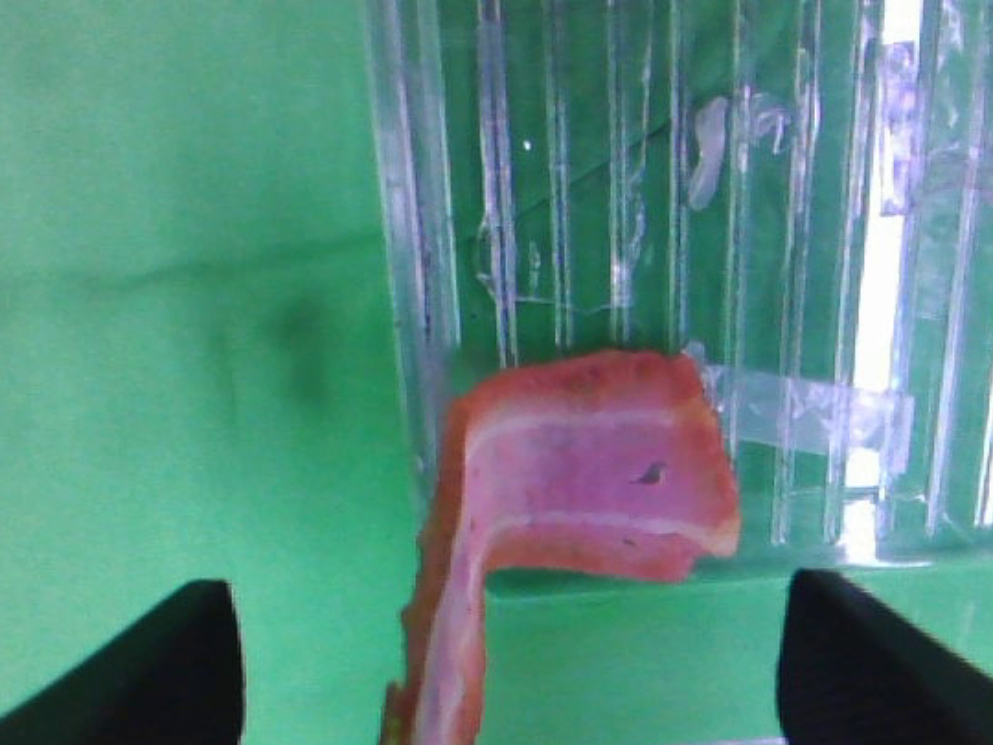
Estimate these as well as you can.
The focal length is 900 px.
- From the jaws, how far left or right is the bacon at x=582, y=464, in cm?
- right 1.6 cm
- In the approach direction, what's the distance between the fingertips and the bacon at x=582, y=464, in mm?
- around 60 mm
